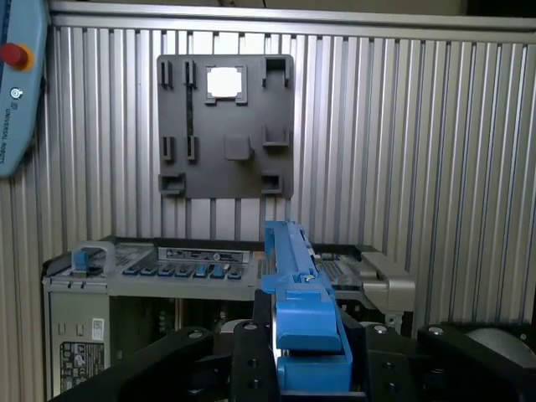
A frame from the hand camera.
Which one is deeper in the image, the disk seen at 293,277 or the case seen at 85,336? case
